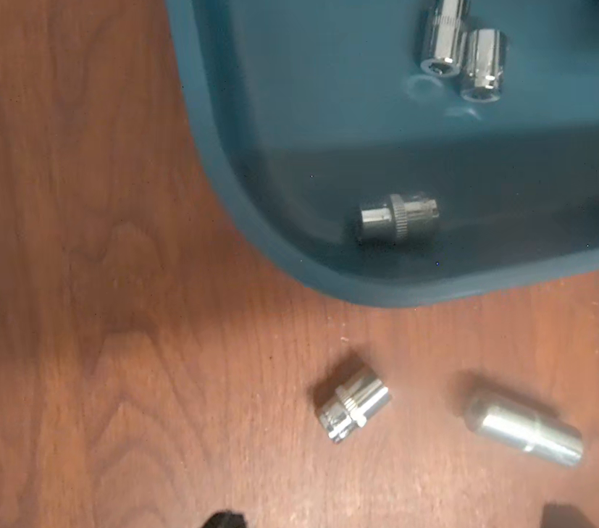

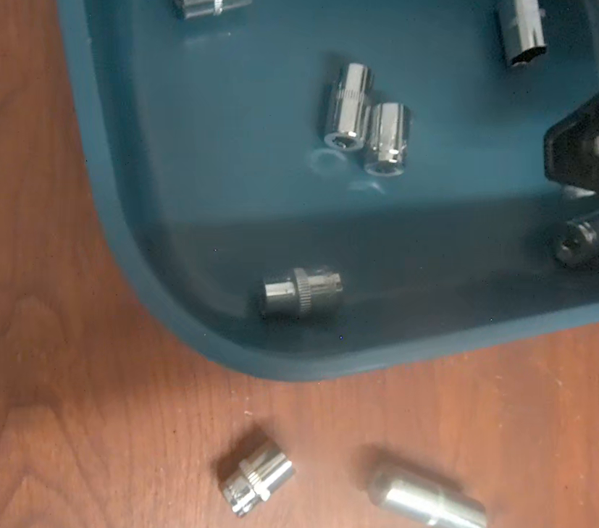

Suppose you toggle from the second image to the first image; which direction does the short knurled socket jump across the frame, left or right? Right
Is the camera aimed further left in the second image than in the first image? No
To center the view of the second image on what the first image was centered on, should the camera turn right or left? Left
